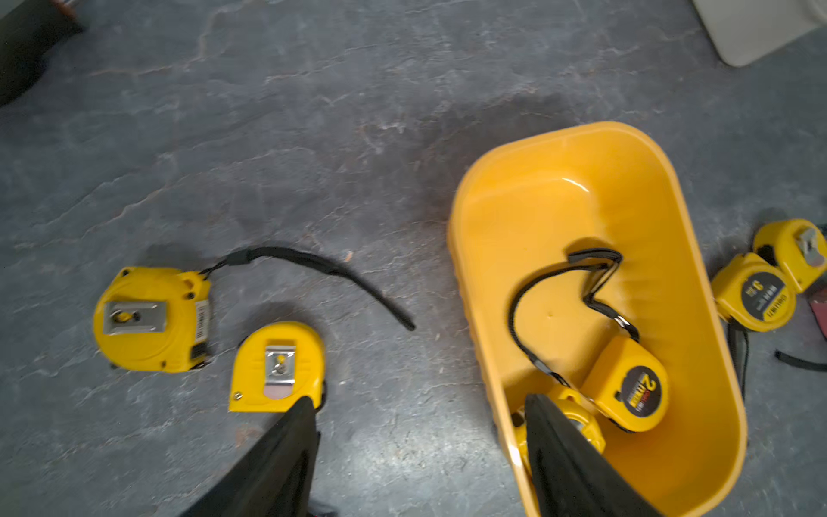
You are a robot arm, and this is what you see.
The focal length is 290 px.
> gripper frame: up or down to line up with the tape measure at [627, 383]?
Down.
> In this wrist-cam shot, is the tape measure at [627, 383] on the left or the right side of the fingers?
Right.
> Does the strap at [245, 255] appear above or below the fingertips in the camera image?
Above.
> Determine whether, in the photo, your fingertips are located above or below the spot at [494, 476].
Above.
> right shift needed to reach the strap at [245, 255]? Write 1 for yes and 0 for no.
0
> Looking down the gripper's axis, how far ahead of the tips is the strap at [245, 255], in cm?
12.4 cm.
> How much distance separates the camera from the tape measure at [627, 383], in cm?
22.5 cm.
